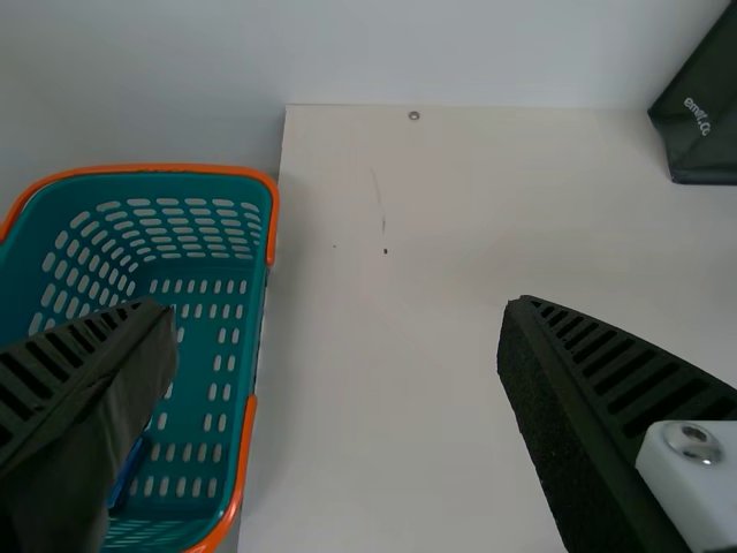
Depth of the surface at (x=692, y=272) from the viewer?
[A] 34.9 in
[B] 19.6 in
[B]

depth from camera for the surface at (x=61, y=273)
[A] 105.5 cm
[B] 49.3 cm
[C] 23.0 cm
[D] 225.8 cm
[B]

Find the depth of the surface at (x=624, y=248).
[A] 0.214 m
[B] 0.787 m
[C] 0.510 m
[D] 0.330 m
[C]

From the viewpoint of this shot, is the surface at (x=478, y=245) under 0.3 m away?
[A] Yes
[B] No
[B]

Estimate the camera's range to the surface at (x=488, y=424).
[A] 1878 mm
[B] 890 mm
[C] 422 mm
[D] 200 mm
[C]

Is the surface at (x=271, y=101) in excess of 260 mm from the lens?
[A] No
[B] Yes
[B]

